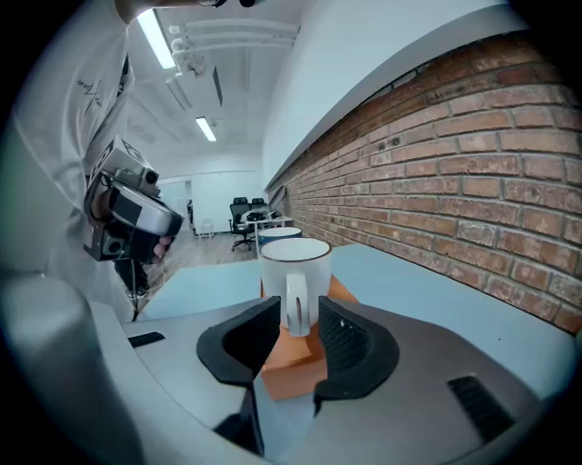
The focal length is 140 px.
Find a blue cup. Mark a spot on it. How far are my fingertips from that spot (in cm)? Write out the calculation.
Where the fingertips would meet: at (287, 297), depth ≈ 10.7 cm
Blue cup: at (271, 234), depth ≈ 21.6 cm
Ahead = object depth − fingertip depth = 21.6 − 10.7 = 10.9 cm
Right of the fingertips ≈ -3.2 cm
Down from the fingertips ≈ -4.9 cm
Distance = √(ahead² + right² + down²) = √(10.9² + (-3.2)² + (-4.9)²) = 12.4 cm
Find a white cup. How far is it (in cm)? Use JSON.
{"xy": [296, 267], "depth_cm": 11.1}
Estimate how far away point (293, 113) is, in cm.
98.8
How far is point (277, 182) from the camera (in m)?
2.445
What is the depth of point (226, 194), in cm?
389.6
